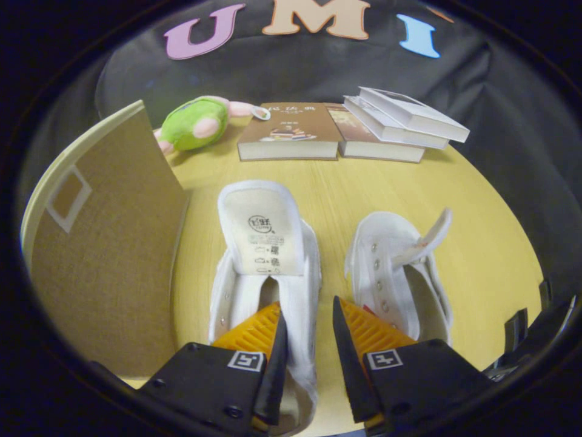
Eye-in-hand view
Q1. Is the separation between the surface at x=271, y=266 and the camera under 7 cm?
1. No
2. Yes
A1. 1. No

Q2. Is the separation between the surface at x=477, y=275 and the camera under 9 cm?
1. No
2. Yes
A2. 1. No

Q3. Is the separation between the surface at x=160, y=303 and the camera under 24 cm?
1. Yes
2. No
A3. 1. Yes

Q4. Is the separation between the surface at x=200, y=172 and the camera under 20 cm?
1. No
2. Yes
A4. 1. No

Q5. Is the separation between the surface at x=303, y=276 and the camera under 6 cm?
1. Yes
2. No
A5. 2. No

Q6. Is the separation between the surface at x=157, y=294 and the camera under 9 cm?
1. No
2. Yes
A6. 1. No

